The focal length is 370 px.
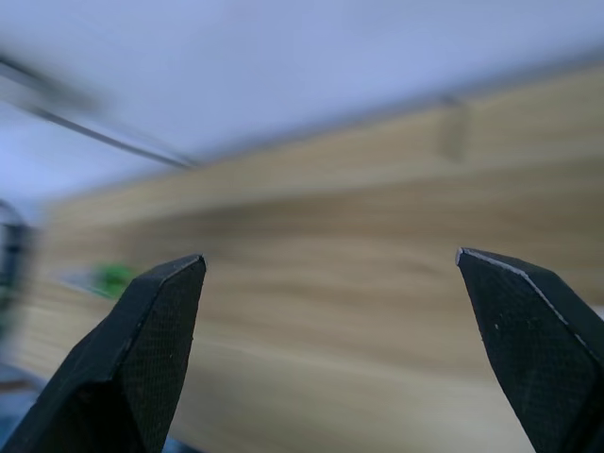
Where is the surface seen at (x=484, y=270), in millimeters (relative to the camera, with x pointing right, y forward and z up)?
(44, 88, -11)

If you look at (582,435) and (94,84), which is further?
(94,84)

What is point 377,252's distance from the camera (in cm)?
28.5

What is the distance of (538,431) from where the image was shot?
6.8cm

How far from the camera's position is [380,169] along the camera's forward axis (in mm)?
298

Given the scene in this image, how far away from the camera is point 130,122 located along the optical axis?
434mm

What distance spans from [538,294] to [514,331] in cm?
1.1

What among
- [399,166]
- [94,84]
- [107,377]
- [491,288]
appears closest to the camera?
[107,377]

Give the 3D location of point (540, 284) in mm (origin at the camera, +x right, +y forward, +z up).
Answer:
(47, 71, -12)

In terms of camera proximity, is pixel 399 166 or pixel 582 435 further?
pixel 399 166

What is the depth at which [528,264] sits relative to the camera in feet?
0.262

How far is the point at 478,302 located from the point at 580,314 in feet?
0.090

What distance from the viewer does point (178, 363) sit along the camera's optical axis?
0.265 feet

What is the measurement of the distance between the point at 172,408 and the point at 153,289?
26mm

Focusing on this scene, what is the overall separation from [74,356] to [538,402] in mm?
84

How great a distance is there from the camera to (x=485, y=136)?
26.4 cm

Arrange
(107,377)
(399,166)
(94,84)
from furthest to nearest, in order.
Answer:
(94,84)
(399,166)
(107,377)

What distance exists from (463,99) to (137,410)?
0.292 m

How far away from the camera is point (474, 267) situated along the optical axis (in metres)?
0.093

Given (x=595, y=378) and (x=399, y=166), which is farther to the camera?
(x=399, y=166)

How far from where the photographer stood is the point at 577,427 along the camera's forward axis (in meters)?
0.060

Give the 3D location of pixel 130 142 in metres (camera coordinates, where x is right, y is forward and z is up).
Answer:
(-0.227, 0.491, 0.111)
